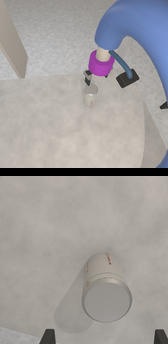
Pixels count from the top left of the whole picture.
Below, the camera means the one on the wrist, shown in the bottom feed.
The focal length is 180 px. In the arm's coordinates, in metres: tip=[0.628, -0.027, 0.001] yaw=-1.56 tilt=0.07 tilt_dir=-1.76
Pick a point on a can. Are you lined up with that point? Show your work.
Can: at (105, 289)
Spot straight below the gripper: (100, 293)
Gap right in the image ≈ 0.006 m
Gap up in the image ≈ 0.006 m
Image right, in the arm's axes = (cos(yaw), sin(yaw)) = (cos(-1.56), sin(-1.56)) = (0.011, -1.000)
Image up, in the arm's axes = (-sin(yaw), cos(yaw)) = (1.000, 0.011)
Move = gap right * image right + gap up * image up = 0.006 * (0.011, -1.000) + 0.006 * (1.000, 0.011) = (0.006, -0.006) m
New position = tip + move = (0.628, -0.027) + (0.006, -0.006) = (0.634, -0.033) m
Length of the move = sqrt(0.006^2 + (-0.006)^2) = 0.008 m
Lined up (within 0.02 m)? 0.008 < 0.02, so yes
